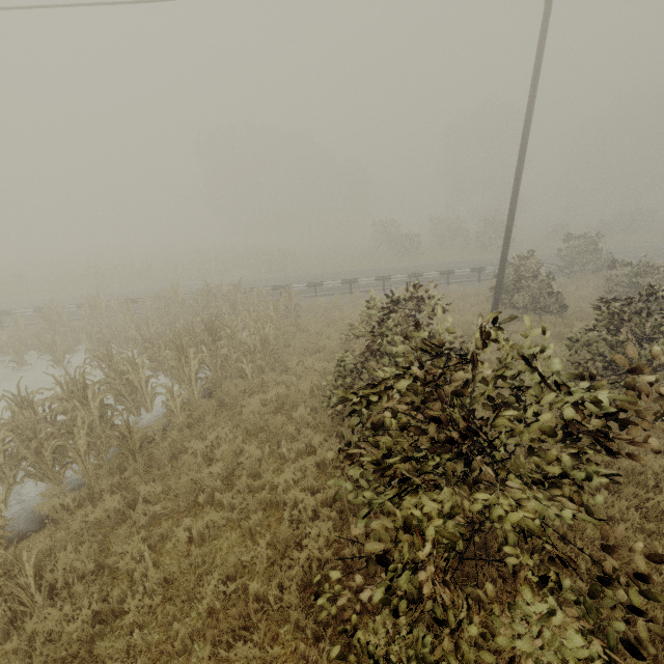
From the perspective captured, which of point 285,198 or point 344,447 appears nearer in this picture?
point 344,447

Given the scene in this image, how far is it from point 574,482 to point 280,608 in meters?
3.69

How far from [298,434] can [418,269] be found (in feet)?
63.5

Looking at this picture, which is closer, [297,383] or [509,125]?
[297,383]

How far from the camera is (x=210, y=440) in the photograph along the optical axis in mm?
7102

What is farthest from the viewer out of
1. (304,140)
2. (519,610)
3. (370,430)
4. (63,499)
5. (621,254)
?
(304,140)

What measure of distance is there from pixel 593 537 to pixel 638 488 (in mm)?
1487

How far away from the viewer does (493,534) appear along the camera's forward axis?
4.76 metres

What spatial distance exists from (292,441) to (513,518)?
5355mm

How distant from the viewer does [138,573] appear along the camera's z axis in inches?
187

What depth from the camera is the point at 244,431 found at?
792 centimetres

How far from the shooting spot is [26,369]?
12.8 meters

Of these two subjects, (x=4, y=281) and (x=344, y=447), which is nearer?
(x=344, y=447)

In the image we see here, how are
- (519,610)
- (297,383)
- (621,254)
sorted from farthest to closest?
(621,254) → (297,383) → (519,610)

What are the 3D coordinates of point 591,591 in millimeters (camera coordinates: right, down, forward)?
(2225, 2225, 2842)

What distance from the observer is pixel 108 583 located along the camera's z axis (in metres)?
4.55

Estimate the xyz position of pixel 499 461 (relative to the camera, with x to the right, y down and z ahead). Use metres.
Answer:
(1.71, 1.32, 3.40)

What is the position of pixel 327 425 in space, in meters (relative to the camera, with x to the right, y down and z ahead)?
(-0.10, 2.10, 7.43)

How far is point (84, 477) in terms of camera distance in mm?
6273

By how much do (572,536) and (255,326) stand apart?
906 cm

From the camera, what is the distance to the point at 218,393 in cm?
886

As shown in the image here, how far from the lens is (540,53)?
1062cm
